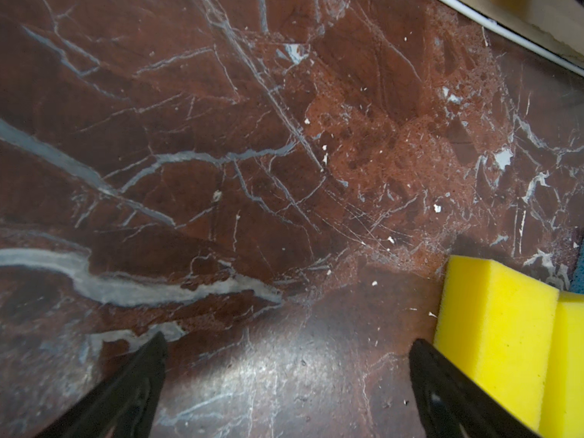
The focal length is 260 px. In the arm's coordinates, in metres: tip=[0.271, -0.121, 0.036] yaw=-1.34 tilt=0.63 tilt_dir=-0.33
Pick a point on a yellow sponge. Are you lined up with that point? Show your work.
Yellow sponge: pixel (497, 307)
Spot straight below the gripper: (260, 326)
Offset right in the image ≈ 0.131 m
Offset up in the image ≈ 0.000 m
Image right, in the arm's axes = (cos(yaw), sin(yaw)) = (cos(-1.34), sin(-1.34)) = (0.229, -0.973)
Image up, in the arm's axes = (-sin(yaw), cos(yaw)) = (0.973, 0.229)
Move = offset right * image right + offset up * image up = 0.131 * (0.229, -0.973) + 0.000 * (0.973, 0.229) = (0.030, -0.127) m
New position = tip + move = (0.271, -0.121) + (0.030, -0.127) = (0.301, -0.248) m
Distance to move = sqrt(0.030^2 + (-0.127)^2) = 0.130 m
Lined up (within 0.02 m)? 0.130 >= 0.02, so no
